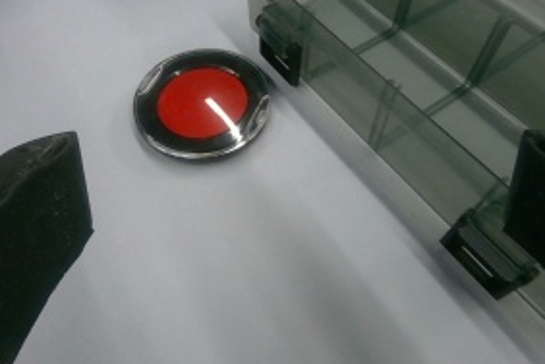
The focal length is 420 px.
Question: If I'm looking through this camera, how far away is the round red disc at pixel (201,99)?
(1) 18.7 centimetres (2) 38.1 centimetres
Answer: 1

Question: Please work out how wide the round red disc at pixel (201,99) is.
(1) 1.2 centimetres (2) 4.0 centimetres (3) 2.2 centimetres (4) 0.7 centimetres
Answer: 2

